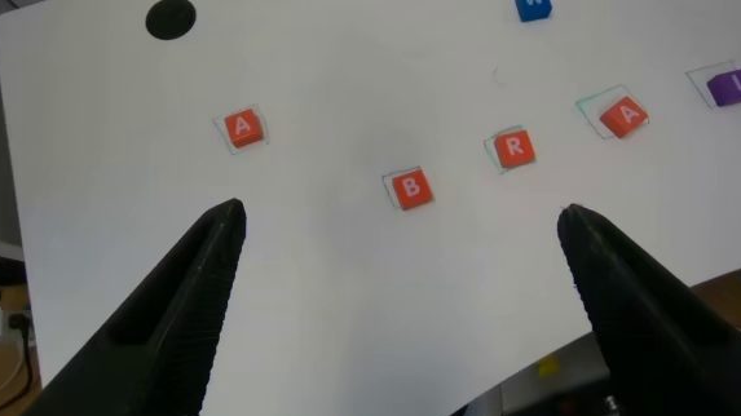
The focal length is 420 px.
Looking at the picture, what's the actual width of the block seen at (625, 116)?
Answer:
about 0.035m
